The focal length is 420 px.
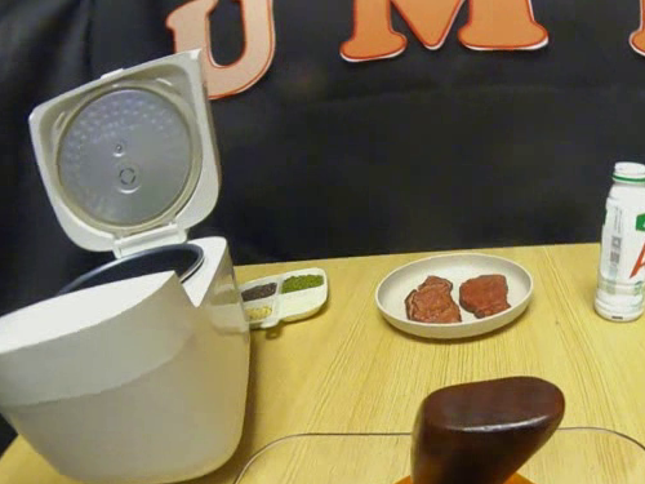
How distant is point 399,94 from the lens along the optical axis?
2.262 ft

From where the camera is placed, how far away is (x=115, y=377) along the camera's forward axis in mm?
233

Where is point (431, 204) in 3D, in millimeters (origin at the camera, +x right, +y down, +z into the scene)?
(201, -81, 754)

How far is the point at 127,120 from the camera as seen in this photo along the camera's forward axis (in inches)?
17.48

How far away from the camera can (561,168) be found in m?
0.627

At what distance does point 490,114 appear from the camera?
25.26 inches

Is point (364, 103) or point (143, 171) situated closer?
point (143, 171)

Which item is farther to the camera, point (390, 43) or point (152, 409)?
point (390, 43)

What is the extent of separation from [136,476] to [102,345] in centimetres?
13.6

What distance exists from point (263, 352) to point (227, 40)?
68.5 centimetres

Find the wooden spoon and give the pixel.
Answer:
(477, 442)

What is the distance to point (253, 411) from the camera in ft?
1.253

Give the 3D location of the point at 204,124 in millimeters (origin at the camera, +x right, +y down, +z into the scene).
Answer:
(-140, -147, 436)

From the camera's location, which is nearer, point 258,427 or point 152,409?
point 152,409

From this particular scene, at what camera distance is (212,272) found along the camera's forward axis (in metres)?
0.371

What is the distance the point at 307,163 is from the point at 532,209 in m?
0.444

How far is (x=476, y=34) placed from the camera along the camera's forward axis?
23.25 inches

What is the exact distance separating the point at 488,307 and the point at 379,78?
499 mm
